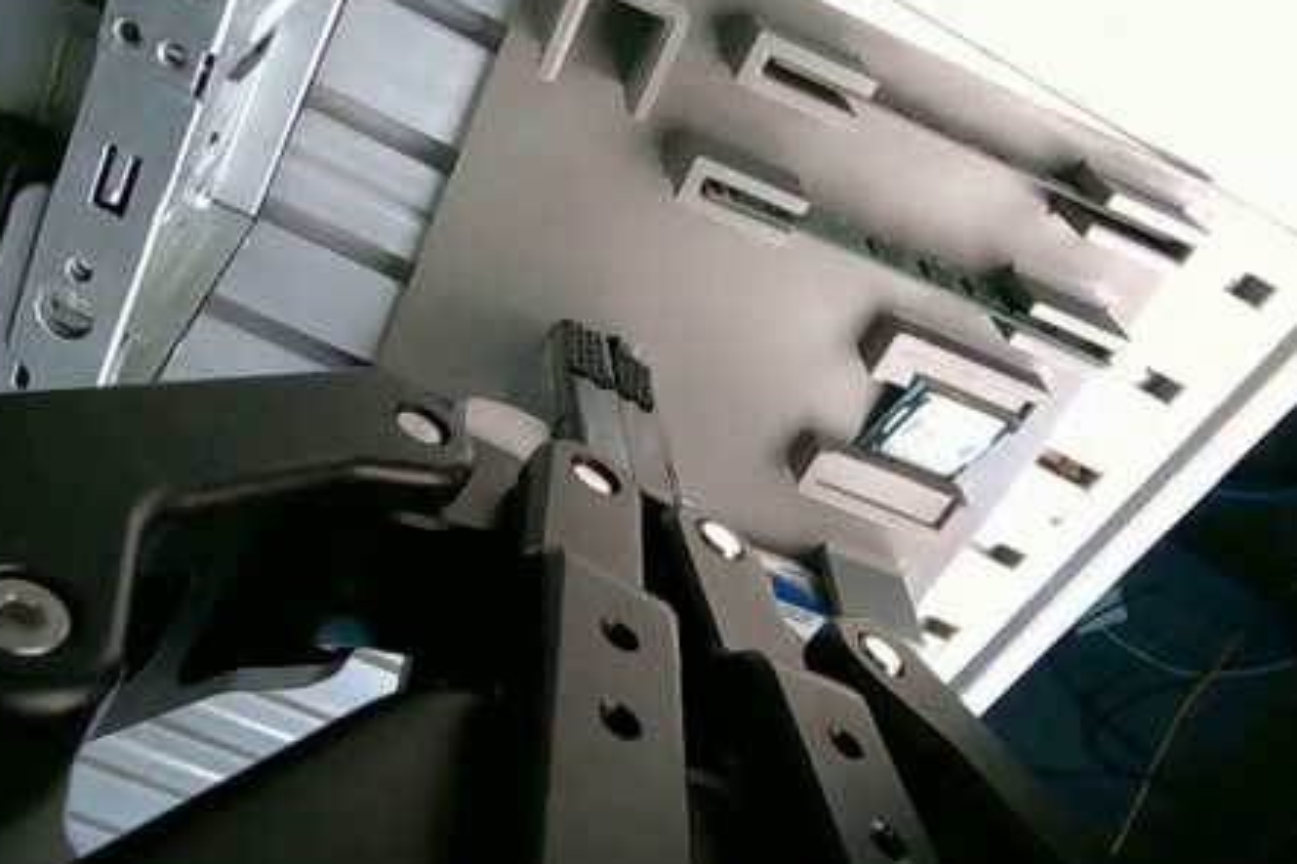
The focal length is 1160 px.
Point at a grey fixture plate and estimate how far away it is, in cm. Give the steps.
Pixel: (560, 221)
Opposite edges: (473, 123), (1067, 401)
Apparent size = sqrt((1067 - 473)^2 + (401 - 123)^2) = 656 px
True size ≈ 21.3 cm
Distance = focal length * true size / apparent size = 1160 * 21.3 / 656 = 37.7 cm
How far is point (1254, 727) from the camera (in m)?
1.523
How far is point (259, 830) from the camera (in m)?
0.071
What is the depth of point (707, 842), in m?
0.091
